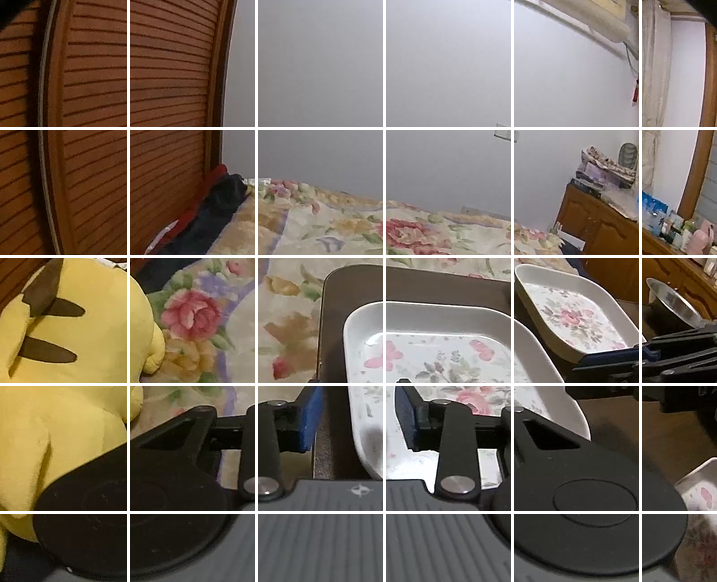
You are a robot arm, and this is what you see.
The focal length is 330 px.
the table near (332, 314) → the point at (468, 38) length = 2.110m.
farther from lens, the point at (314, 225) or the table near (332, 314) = The point at (314, 225).
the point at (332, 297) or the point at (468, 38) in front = The point at (332, 297).
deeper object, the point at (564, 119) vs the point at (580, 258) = The point at (564, 119).
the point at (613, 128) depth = 1.650m.
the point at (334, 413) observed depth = 0.185m.
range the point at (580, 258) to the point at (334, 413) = 1.522m.
